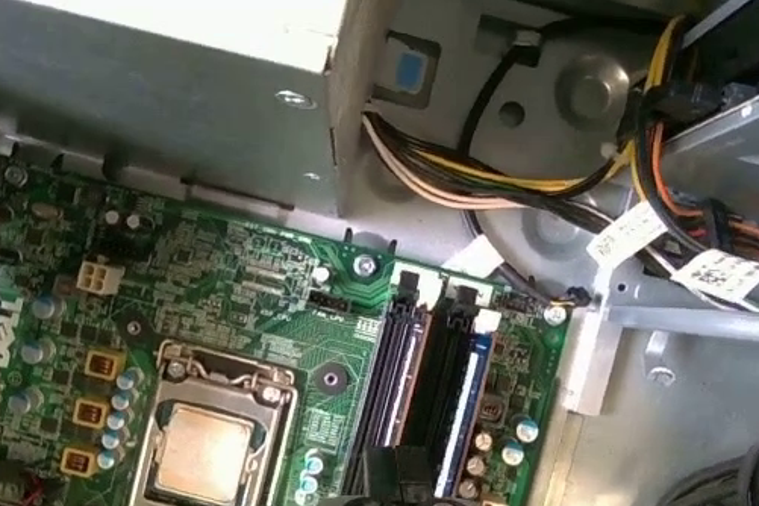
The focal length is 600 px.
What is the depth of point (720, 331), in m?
0.154
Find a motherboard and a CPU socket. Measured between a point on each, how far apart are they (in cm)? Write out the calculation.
Motherboard: pixel (146, 368), depth ~ 22.0 cm
CPU socket: pixel (223, 406), depth ~ 21.6 cm
Offset across the image ~ 3.2 cm
Depth offset = 22.0 - 21.6 = 0.4 cm
Straight-line distance = sqrt(offset across the image**2 + depth offset**2) = sqrt(3.2**2 + 0.4**2) = 3.2 cm
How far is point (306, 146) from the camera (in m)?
0.121
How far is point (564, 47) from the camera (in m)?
0.228
